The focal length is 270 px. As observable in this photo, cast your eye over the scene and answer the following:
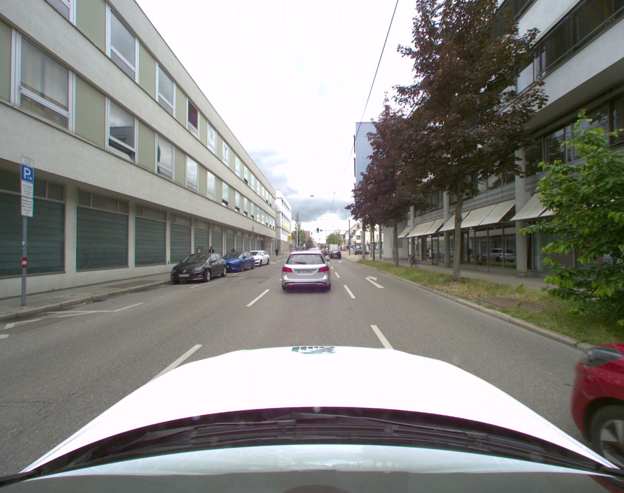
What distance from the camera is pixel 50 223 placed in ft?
32.1

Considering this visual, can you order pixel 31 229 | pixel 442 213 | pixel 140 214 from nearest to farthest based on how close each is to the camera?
1. pixel 31 229
2. pixel 140 214
3. pixel 442 213

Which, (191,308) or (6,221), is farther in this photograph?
(6,221)

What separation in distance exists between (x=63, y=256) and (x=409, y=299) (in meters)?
12.7

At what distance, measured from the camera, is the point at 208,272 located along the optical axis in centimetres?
1313

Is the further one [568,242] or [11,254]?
[11,254]

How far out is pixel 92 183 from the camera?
1036 cm

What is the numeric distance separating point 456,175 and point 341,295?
6526 mm

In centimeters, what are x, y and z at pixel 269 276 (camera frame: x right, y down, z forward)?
(-240, 166, 1491)

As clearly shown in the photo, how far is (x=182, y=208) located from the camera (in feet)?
56.5

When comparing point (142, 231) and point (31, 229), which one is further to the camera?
point (142, 231)

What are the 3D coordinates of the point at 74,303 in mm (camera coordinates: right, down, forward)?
(-7151, 1707, 7952)

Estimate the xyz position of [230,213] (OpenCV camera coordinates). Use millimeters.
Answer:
(-8233, -3263, 26718)

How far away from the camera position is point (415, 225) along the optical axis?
27.8 m

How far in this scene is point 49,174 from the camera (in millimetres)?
8917

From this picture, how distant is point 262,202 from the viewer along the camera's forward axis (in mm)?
41393

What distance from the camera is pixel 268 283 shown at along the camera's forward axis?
12.0 meters

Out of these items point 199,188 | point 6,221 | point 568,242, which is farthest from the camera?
point 199,188

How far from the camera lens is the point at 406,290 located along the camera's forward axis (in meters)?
10.0

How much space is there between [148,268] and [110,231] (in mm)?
3236

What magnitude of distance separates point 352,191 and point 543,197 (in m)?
25.0

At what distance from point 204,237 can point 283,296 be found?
16.5 meters

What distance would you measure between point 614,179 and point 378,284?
8439 mm
